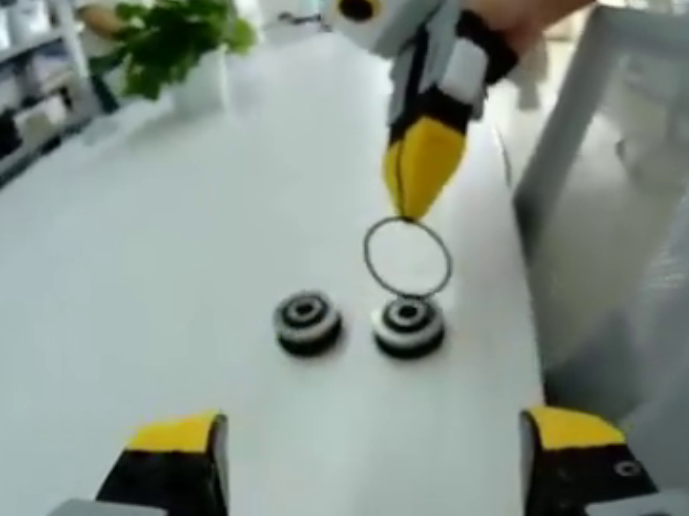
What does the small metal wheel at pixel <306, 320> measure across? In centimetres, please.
4.1 cm
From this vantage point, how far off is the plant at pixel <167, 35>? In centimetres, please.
69.6 cm
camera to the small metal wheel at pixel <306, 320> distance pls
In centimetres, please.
23.7 cm
